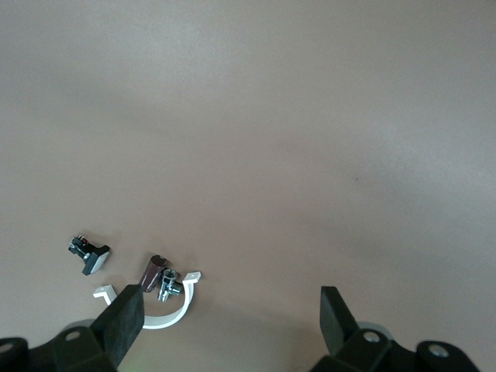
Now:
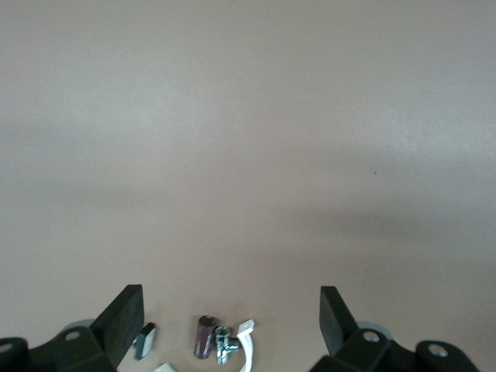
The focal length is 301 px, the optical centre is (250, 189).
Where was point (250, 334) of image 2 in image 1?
[194, 284]
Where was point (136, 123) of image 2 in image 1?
[147, 52]
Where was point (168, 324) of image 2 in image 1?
[122, 252]
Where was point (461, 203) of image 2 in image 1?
[420, 232]
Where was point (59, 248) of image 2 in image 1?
[36, 149]
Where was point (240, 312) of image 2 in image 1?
[191, 262]
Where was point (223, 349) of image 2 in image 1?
[166, 289]
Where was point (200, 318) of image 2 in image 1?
[153, 256]
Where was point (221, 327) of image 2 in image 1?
[170, 270]
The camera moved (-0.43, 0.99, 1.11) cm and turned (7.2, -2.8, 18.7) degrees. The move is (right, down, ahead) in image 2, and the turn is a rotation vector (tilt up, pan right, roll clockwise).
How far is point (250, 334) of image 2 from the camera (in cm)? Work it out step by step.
In image 1: (194, 284)
Lens distortion: small
Without the rotation = (194, 284) rotated by (-7.2, 2.8, -18.7) degrees = (247, 338)
Parallax in y = 338 − 334 = 4 px, too small to triangulate
Depth ≈ 50.1 cm
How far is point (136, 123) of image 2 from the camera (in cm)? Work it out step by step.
In image 1: (147, 52)
Lens distortion: small
Without the rotation = (147, 52) rotated by (-7.2, 2.8, -18.7) degrees = (137, 132)
Parallax in y = 132 − 123 = 9 px, too small to triangulate
Depth ≈ 44.6 cm
